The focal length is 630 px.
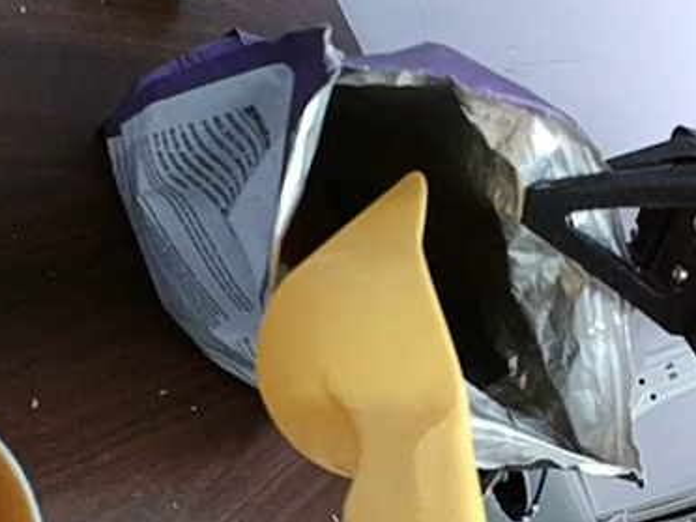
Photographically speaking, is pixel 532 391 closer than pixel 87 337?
Yes

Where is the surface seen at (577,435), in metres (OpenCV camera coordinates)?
(0.093, 0.072, 0.240)

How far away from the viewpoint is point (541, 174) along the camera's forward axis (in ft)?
0.692

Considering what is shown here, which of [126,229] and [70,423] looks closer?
[70,423]

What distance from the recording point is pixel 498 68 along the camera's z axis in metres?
0.794

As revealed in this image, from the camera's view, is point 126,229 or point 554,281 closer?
point 554,281

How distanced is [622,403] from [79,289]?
290 millimetres

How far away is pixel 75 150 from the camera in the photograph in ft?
1.243

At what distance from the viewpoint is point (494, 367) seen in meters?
0.277

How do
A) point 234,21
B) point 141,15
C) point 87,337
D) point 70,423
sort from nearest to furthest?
point 70,423
point 87,337
point 141,15
point 234,21

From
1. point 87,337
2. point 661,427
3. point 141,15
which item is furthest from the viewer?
point 661,427

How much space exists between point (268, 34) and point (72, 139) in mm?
316

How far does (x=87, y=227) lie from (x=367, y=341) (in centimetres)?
29.2

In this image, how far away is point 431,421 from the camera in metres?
0.110

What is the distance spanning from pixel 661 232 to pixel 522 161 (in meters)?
0.065

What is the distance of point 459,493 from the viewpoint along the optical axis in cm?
9.5

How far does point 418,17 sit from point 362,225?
30.35 inches

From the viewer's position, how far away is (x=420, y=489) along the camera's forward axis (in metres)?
0.096

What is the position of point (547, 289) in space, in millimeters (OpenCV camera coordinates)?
(79, 11, 242)

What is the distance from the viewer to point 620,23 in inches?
27.57

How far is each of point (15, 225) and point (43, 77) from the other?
0.376 ft

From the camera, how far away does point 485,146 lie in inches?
8.51

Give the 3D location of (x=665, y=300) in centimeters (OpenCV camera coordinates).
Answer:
(11.5, 1.4, 20.9)
